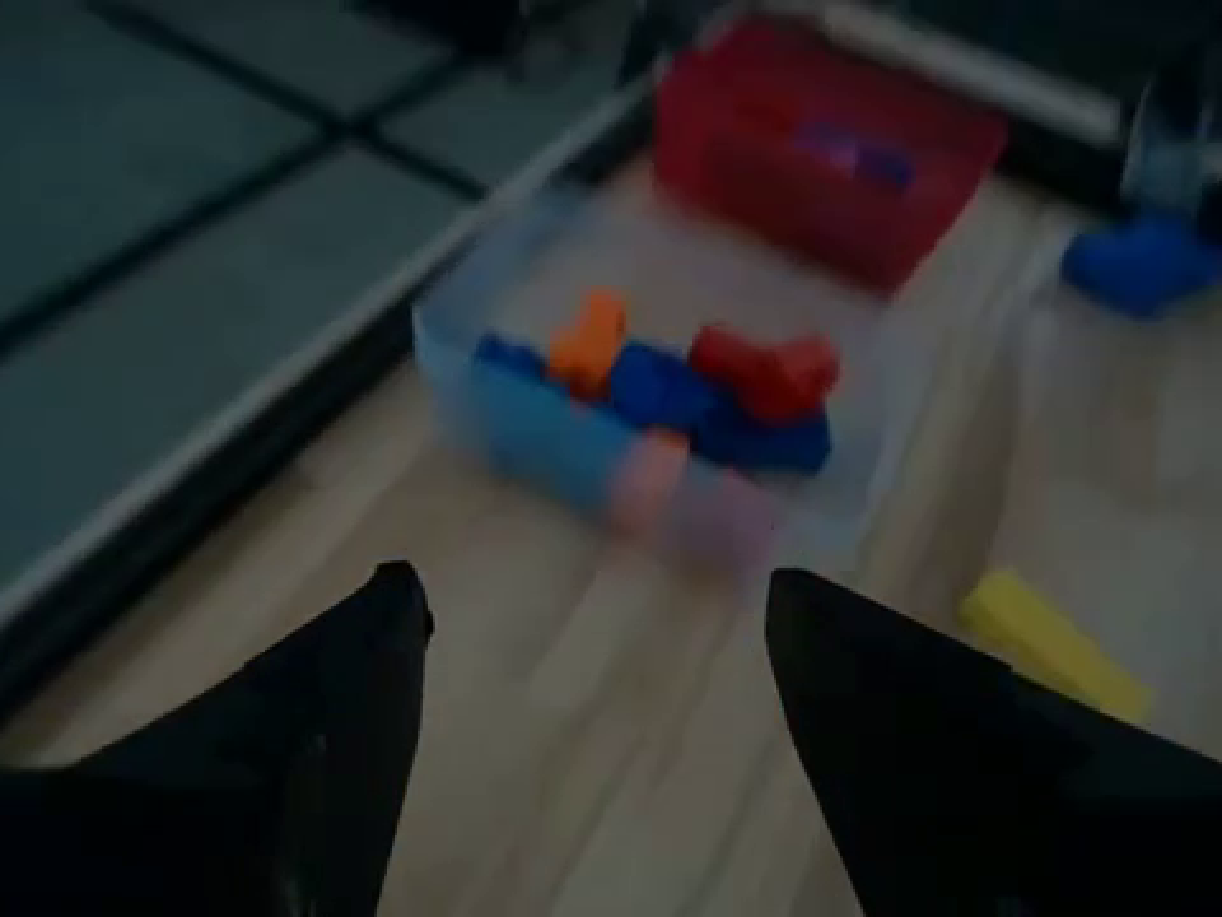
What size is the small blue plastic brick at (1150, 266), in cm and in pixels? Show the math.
True size ≈ 9.0 cm
Endpoints: (1079, 287), (1218, 247)
Size in pixels = sqrt((1218 - 1079)^2 + (287 - 247)^2) = 145 px
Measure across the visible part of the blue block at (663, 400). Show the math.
True size ≈ 4.3 cm
Endpoints: (619, 356), (691, 428)
Size in pixels = sqrt((691 - 619)^2 + (428 - 356)^2) = 102 px
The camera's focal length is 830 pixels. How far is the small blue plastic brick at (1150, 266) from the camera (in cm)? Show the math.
Distance = focal length * true size / size in pixels = 830 * 9.0 / 145 = 51.5 cm
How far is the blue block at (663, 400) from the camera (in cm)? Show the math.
Distance = focal length * true size / size in pixels = 830 * 4.3 / 102 = 35.0 cm
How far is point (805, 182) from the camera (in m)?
0.456
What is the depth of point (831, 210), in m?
0.459
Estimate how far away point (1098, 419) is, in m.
0.439
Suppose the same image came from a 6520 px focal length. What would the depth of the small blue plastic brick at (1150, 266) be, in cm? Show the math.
Distance = focal length * true size / size in pixels = 6520 * 9.0 / 145 = 404.7 cm
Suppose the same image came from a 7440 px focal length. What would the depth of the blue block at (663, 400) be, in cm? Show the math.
Distance = focal length * true size / size in pixels = 7440 * 4.3 / 102 = 313.6 cm
